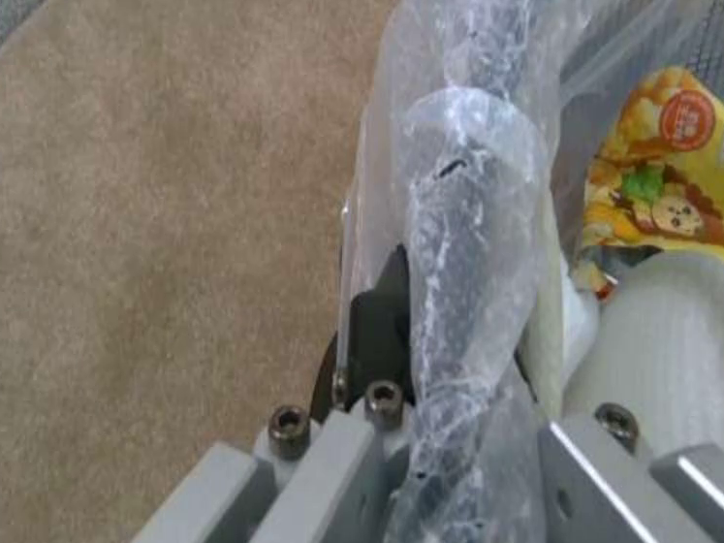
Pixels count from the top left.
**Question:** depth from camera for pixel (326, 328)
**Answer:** around 43.8 centimetres

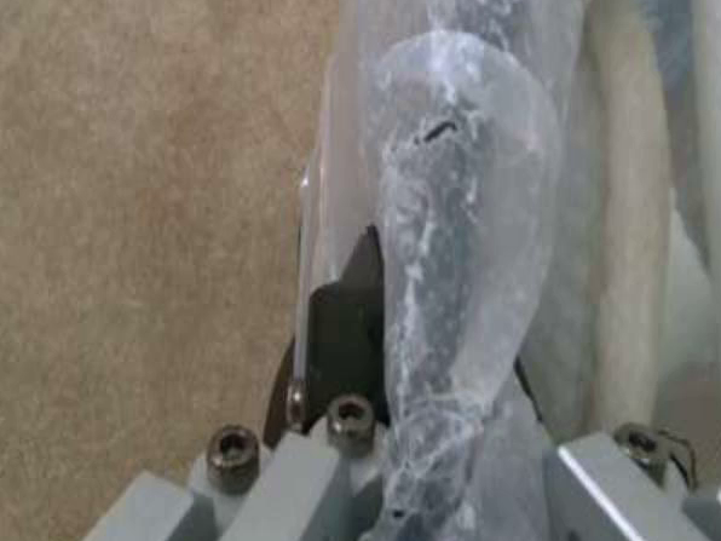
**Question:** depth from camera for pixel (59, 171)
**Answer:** around 43.0 centimetres

